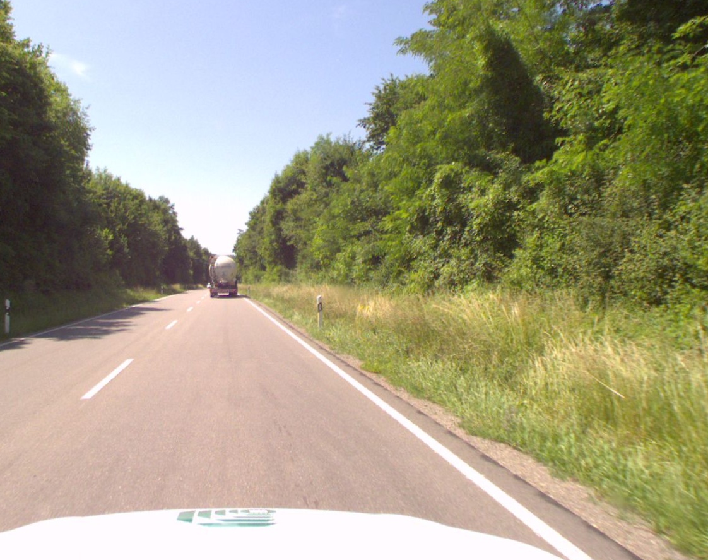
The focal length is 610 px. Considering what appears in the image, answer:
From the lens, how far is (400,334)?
510 inches

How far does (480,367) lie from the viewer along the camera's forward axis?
30.2ft

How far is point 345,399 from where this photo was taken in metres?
7.92

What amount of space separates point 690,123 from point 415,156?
41.3 ft

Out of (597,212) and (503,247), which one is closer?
(597,212)

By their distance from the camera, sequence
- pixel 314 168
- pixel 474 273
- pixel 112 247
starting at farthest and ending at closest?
1. pixel 112 247
2. pixel 314 168
3. pixel 474 273

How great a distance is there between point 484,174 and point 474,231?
1730 millimetres

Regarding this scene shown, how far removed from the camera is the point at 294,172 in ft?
201

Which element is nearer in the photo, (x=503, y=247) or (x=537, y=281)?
(x=537, y=281)

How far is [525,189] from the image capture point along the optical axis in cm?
1887

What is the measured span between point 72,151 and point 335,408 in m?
29.2

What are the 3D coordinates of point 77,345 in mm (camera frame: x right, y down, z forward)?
(-6842, 1597, 14039)

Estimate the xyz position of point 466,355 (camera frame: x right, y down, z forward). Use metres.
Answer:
(1.53, 1.10, 9.68)

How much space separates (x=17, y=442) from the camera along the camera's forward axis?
17.5 feet

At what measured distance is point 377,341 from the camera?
44.6 ft

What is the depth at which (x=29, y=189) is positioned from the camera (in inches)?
1086

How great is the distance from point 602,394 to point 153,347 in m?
9.90

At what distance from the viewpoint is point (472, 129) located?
2044cm

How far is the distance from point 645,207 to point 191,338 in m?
10.5

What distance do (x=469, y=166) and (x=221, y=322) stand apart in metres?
9.76

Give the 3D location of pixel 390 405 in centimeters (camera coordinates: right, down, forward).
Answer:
(34, 147, 754)

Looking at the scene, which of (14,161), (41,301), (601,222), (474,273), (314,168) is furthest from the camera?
(314,168)

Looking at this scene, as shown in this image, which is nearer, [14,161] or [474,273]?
[474,273]
